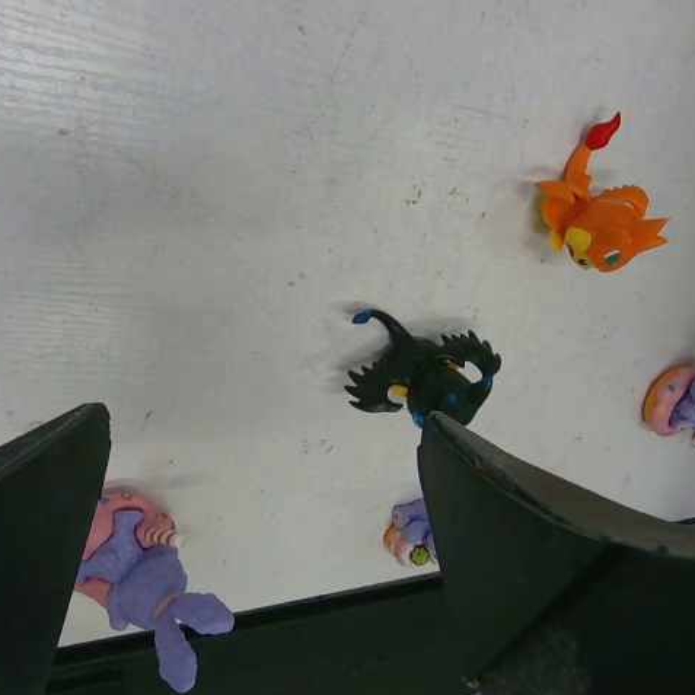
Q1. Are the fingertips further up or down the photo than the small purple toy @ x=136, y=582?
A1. up

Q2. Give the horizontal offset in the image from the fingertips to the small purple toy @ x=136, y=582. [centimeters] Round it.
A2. 6 cm left

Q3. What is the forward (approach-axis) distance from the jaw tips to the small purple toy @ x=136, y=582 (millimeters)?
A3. around 5 mm

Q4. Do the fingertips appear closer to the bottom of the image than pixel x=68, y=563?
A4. no

